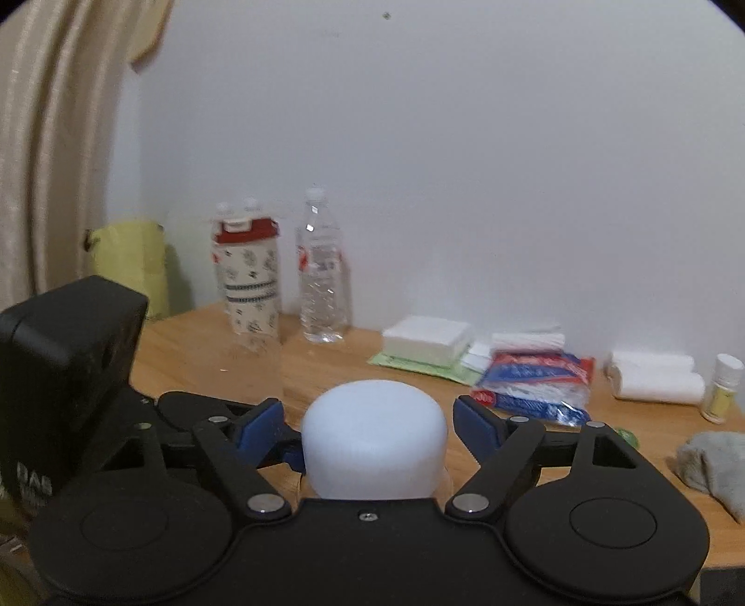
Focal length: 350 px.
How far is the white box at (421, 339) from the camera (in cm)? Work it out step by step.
True size ≈ 11.0 cm
Opposite edges: (382, 333), (467, 347)
Size in pixels = √((467 − 382)² + (347 − 333)²) = 86 px
Depth = focal length × true size ÷ size in pixels = 350 × 11.0 ÷ 86 = 44.8 cm
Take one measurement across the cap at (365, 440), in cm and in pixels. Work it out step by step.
True size ≈ 5.5 cm
Opposite edges: (301, 440), (447, 440)
Size in pixels = 447 − 301 = 146 px
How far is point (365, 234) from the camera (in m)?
0.514
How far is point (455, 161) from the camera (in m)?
0.411
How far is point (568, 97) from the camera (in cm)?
30.6
